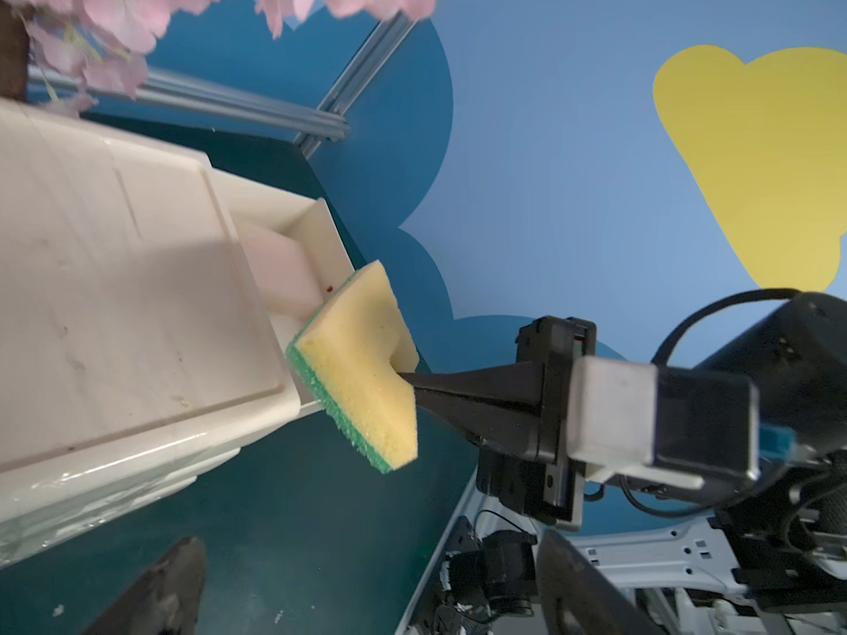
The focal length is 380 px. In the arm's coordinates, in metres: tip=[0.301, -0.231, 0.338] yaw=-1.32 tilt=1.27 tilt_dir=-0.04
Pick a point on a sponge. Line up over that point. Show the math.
Sponge: at (357, 372)
Where the gripper would land: (67, 614)
Error right in the picture ≈ 0.021 m
Error up in the picture ≈ 0.067 m
Picture right, in the arm's axes = (cos(yaw), sin(yaw)) = (cos(-1.32), sin(-1.32)) = (0.248, -0.969)
Picture up, in the arm's axes = (-sin(yaw), cos(yaw)) = (0.969, 0.248)
Move = error right × picture right + error up × picture up = 0.021 × (0.248, -0.969) + 0.067 × (0.969, 0.248) = (0.070, -0.004) m
Goal = tip + move = (0.301, -0.231) + (0.070, -0.004) = (0.371, -0.235) m
Distance to move = √(0.070² + (-0.004)²) = 0.070 m
Lined up before moving (within 0.02 m)? 0.070 ≥ 0.02, so no
